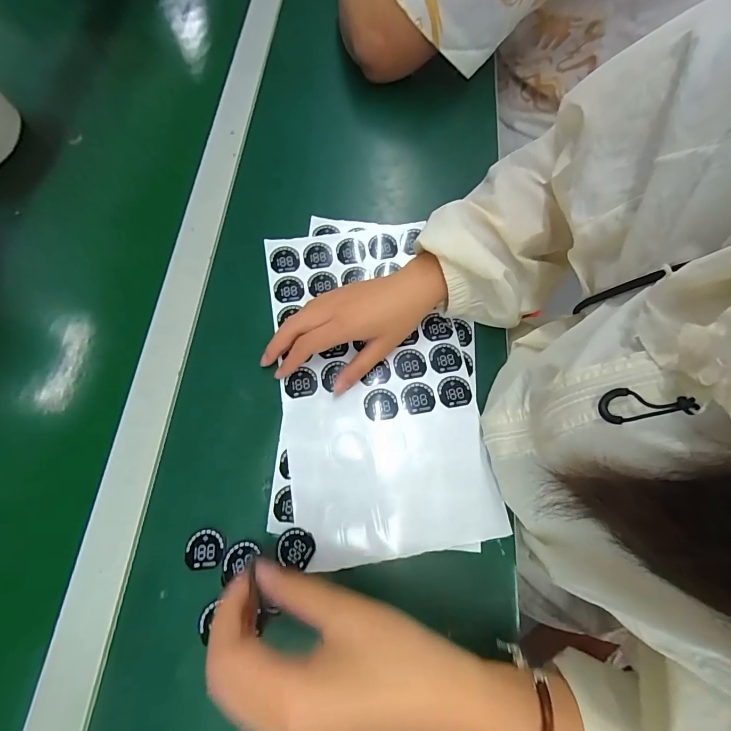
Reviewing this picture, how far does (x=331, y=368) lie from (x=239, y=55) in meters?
0.40

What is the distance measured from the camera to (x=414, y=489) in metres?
0.31

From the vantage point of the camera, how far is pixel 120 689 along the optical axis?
267mm

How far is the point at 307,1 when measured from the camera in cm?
54.6

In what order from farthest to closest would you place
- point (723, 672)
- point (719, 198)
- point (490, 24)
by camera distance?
point (490, 24), point (719, 198), point (723, 672)

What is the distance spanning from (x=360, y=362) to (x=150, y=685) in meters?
0.28

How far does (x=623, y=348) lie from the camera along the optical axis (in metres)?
0.22

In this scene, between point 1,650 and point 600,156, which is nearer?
point 600,156

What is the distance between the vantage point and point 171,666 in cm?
27.7

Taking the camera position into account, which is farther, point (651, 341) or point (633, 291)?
point (633, 291)

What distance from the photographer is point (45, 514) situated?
2.059ft

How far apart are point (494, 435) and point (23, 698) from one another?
78.7 cm

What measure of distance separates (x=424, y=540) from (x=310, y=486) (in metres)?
0.10

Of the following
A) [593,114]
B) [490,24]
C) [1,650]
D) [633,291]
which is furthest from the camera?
[1,650]

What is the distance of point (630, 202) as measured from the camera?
251 mm

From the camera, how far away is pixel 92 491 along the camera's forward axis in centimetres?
66.6

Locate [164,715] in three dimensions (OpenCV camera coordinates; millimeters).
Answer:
(-141, 246, 265)

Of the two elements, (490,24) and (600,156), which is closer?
(600,156)

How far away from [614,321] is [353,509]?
0.23m

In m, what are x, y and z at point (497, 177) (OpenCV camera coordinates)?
(0.123, -0.175, 0.351)

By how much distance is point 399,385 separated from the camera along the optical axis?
34.3cm

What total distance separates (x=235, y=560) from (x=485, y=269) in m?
0.30

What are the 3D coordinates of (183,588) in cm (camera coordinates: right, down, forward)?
(-14.4, 17.7, 29.9)
